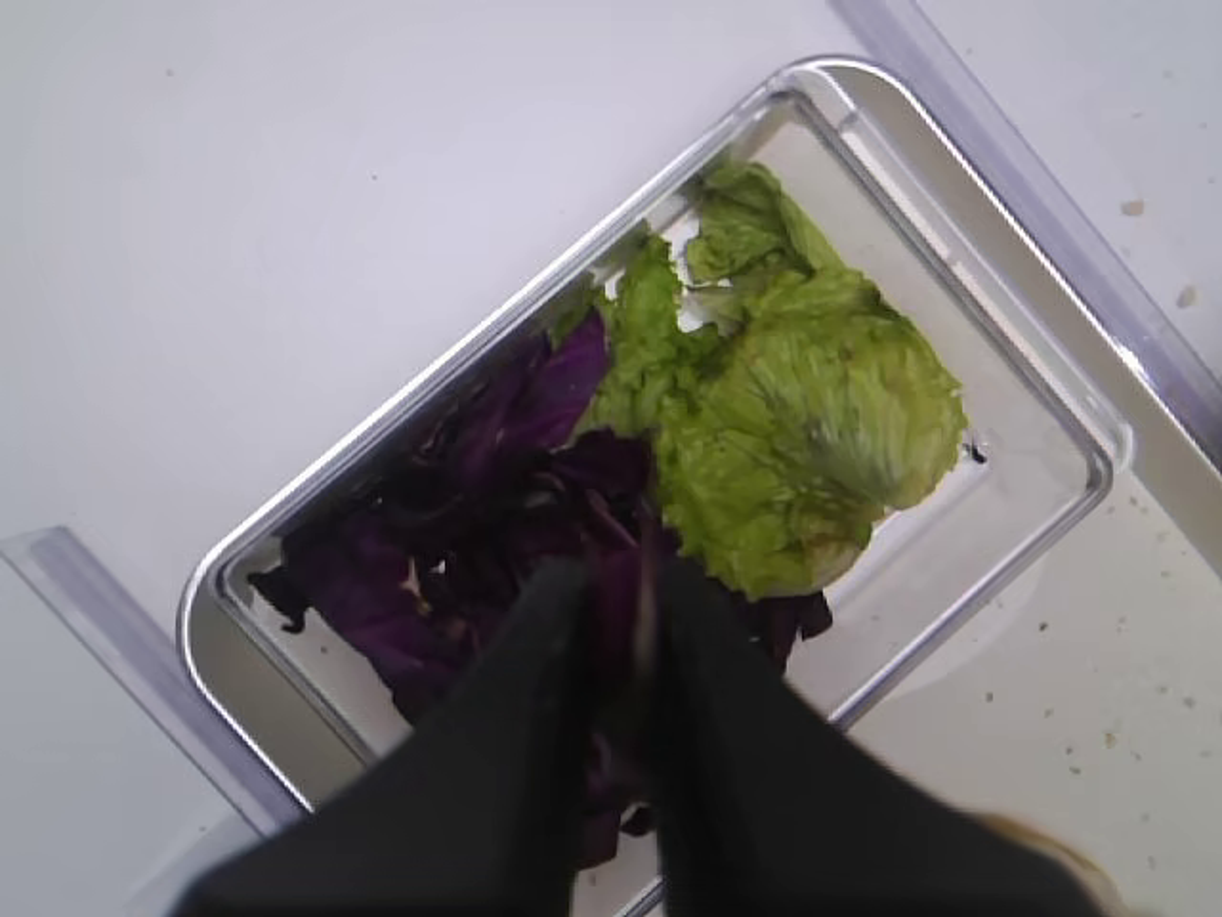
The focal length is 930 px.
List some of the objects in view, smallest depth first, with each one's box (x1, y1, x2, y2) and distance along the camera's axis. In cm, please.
1. clear plastic tray: [183, 59, 1128, 913], 23.8 cm
2. purple cabbage: [250, 309, 831, 865], 26.0 cm
3. green lettuce: [584, 164, 966, 600], 26.5 cm

